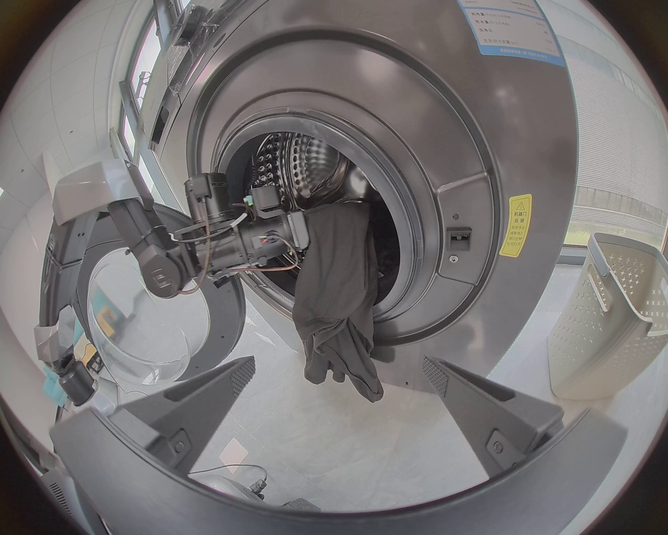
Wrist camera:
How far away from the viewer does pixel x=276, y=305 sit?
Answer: 417mm
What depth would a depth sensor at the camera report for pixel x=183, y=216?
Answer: 274mm
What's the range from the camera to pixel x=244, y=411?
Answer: 490mm
